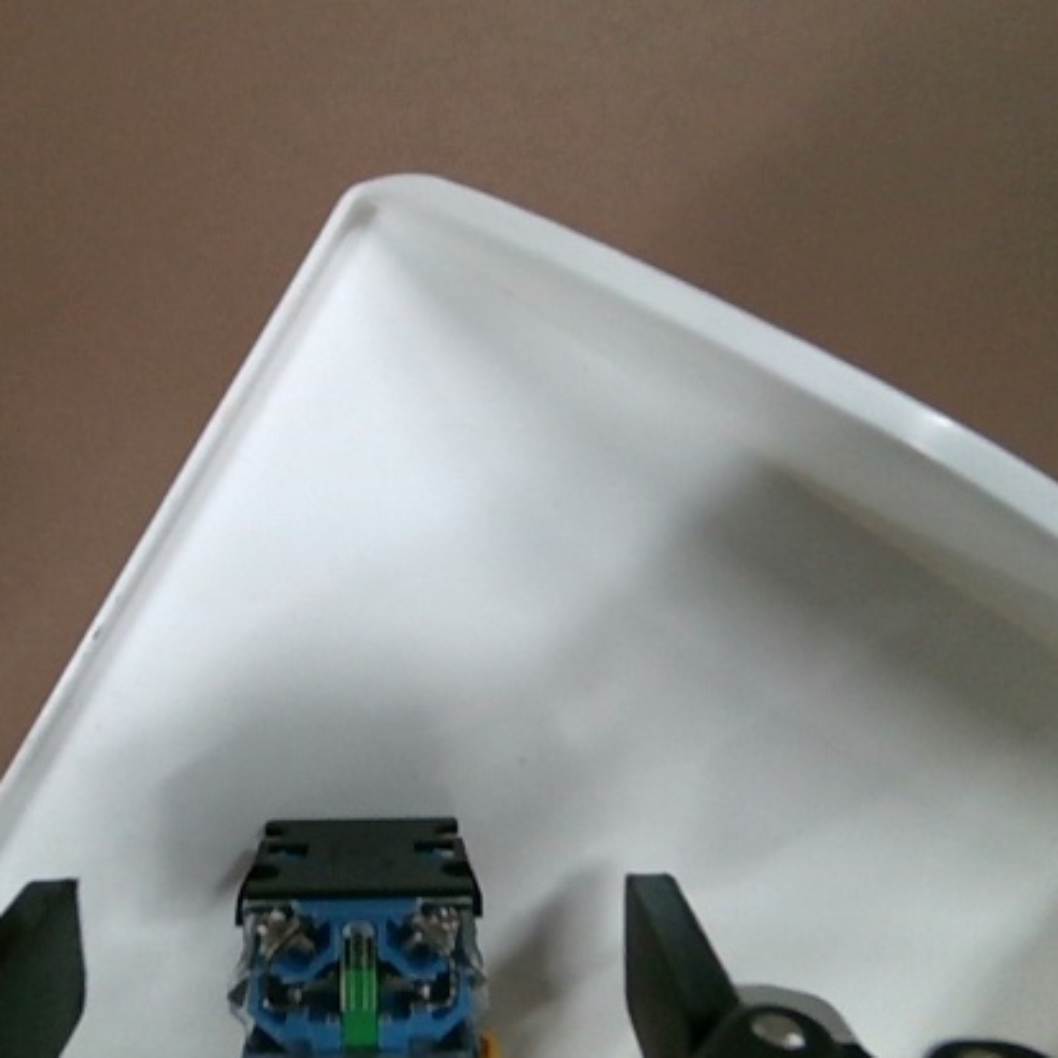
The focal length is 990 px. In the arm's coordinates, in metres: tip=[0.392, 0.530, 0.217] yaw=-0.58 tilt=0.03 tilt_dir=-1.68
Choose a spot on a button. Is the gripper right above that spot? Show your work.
Button: at (356, 980)
Going straight down, the gripper lands at: (352, 898)
Error right in the image ≈ 0.001 m
Error up in the image ≈ 0.001 m
Image right, in the arm's axes = (cos(yaw), sin(yaw)) = (cos(-0.58), sin(-0.58)) = (0.836, -0.548)
Image up, in the arm's axes = (-sin(yaw), cos(yaw)) = (0.548, 0.836)
Move = error right * image right + error up * image up = 0.001 * (0.836, -0.548) + 0.001 * (0.548, 0.836) = (0.001, 0.000) m
Goal = tip + move = (0.392, 0.530) + (0.001, 0.000) = (0.393, 0.530) m
Distance to move = sqrt(0.001^2 + 0.000^2) = 0.001 m
Lined up (within 0.02 m)? 0.001 < 0.02, so yes
